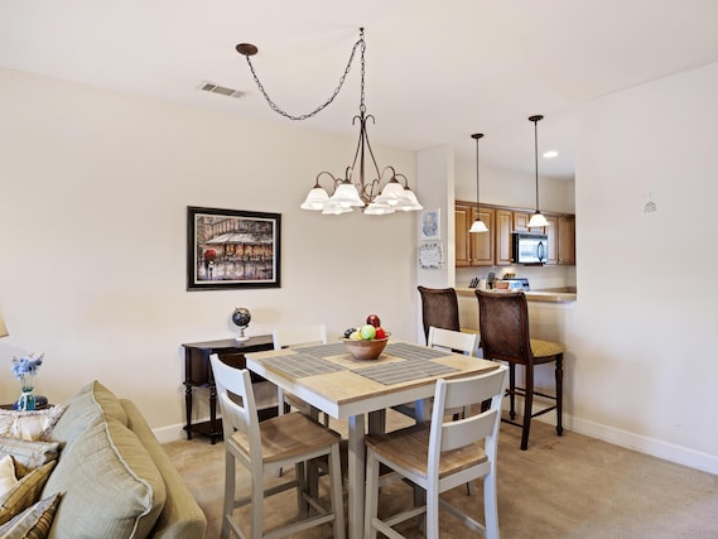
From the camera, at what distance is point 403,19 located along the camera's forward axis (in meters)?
2.32

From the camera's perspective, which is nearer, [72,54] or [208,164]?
[72,54]

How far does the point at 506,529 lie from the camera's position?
87.7 inches

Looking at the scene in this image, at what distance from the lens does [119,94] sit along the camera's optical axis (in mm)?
3201

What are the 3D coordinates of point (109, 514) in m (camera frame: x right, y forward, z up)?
(-0.59, 1.04, -0.58)

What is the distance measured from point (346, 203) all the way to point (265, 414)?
2215mm

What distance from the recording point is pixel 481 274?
5971mm

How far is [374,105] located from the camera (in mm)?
3535

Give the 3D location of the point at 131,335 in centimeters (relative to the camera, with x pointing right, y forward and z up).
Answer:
(-167, 325, -48)

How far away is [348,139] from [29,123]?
8.36ft

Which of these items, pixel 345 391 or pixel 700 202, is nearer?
pixel 345 391

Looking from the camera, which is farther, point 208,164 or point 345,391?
point 208,164

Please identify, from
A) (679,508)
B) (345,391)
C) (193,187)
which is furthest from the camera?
(193,187)

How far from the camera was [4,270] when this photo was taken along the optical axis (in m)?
2.81

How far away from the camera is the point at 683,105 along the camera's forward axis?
2.97 m

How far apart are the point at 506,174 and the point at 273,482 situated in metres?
4.89

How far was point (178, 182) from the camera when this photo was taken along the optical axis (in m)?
3.42

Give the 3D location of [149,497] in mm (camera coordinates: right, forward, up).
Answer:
(-503, 1062, -548)

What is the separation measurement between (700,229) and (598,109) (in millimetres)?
1161

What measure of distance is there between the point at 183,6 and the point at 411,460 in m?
2.41

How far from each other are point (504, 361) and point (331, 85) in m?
2.45

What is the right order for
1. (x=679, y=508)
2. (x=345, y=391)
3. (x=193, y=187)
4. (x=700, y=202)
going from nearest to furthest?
(x=345, y=391)
(x=679, y=508)
(x=700, y=202)
(x=193, y=187)

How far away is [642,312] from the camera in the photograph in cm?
319
